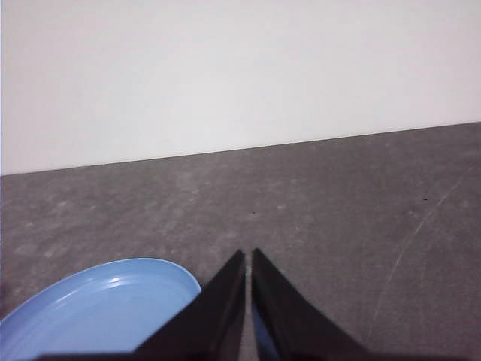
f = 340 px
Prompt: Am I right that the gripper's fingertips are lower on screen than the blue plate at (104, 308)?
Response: No.

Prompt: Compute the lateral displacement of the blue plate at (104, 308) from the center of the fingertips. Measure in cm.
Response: About 14.3 cm to the left, I think.

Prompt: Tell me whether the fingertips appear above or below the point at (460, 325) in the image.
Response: The fingertips appear above the point at (460, 325) in the image.

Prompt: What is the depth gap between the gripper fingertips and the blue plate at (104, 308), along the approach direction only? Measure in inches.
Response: Roughly 6.6 in.

